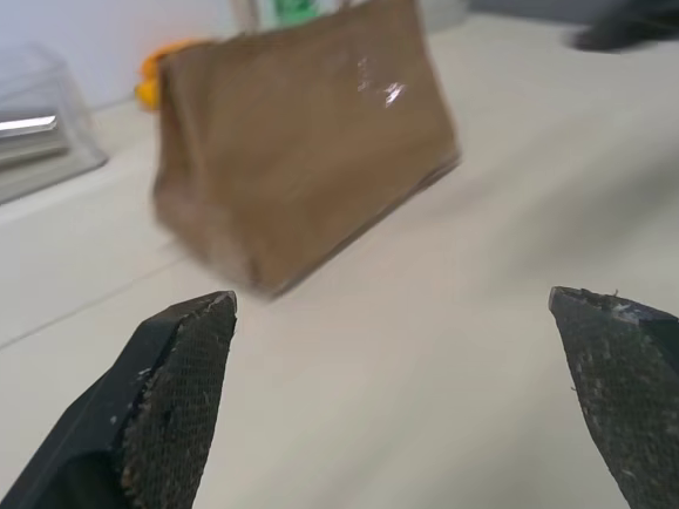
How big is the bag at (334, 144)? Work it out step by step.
Actual size ≈ 22.1 cm
Opposite edges: (152, 187), (450, 117)
Apparent size = √((450 − 152)² + (187 − 117)²) = 306 px
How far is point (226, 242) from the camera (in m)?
0.27
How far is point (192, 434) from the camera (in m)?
0.08
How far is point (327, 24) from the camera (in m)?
0.29
